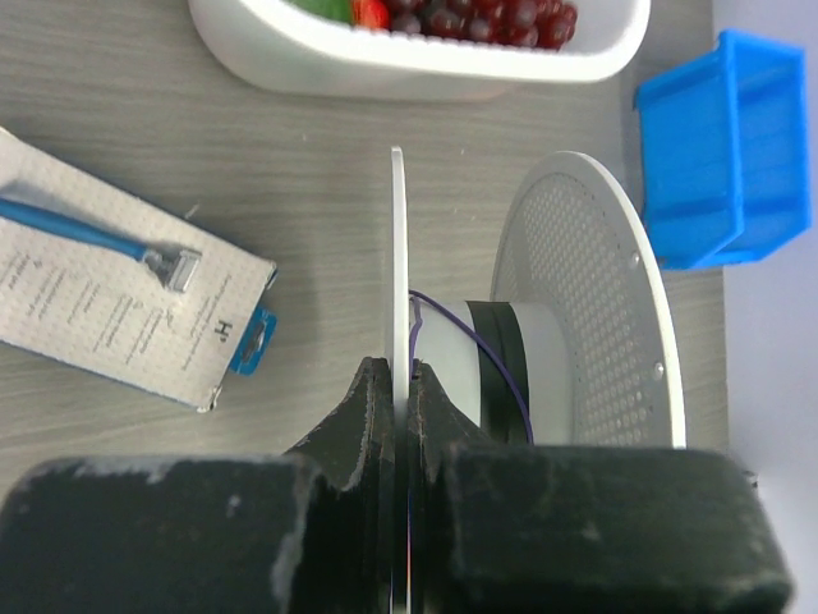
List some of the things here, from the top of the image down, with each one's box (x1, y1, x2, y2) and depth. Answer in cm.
1. white bowl: [189, 0, 651, 100], 30.2 cm
2. blue plastic object: [637, 31, 812, 269], 50.6 cm
3. white box: [0, 129, 276, 411], 31.1 cm
4. white round perforated object: [492, 152, 685, 446], 17.7 cm
5. blue razor: [0, 198, 201, 293], 33.2 cm
6. blue plastic object: [229, 306, 277, 376], 37.6 cm

